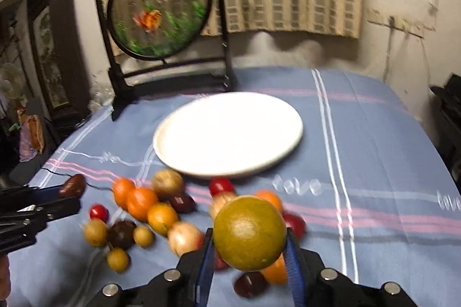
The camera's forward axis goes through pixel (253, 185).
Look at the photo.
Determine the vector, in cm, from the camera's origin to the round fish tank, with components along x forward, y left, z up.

[37.2, 22.2, 40.4]

